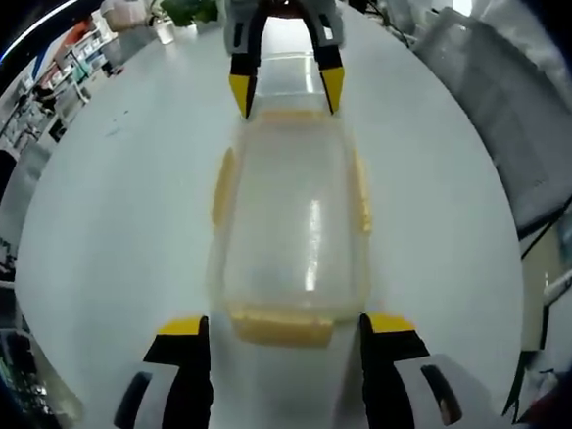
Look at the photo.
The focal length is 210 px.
> please estimate depth for the point at [267, 96]
~22.8cm
> Out of the point at [190, 117] and the point at [399, 366], which is closer in?
the point at [399, 366]
> closest to cam between the point at [191, 172] and the point at [262, 210]?
the point at [262, 210]
> Quick one: depth of the point at [298, 358]?
~11.6cm
> 37cm — is the point at [449, 138] closer than that to the camera?
yep
